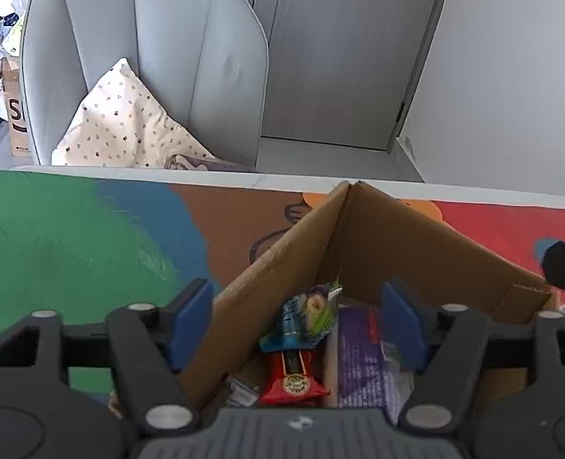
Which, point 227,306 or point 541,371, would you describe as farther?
point 227,306

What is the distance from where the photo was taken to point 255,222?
15.46 inches

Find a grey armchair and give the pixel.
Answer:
(144, 58)

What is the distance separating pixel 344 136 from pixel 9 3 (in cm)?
163.1

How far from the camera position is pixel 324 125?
2000 mm

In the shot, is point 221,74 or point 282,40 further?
point 282,40

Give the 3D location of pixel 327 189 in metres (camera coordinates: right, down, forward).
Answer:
(0.046, -0.041, 0.454)

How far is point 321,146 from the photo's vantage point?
6.760 ft

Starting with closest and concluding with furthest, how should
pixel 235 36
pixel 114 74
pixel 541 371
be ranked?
pixel 541 371
pixel 114 74
pixel 235 36

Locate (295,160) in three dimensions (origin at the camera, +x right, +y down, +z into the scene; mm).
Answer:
(54, -300, 1917)

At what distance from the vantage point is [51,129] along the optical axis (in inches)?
23.22

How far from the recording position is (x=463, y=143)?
60.70 inches

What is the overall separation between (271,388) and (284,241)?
7.6 centimetres

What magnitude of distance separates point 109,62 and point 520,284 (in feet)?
2.26

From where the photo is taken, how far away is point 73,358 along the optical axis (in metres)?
0.09

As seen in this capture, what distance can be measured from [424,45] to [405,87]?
22.4 cm

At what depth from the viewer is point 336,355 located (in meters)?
0.23

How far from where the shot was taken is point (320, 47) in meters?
1.75

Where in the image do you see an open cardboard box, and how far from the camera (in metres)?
[400, 236], 0.269 metres
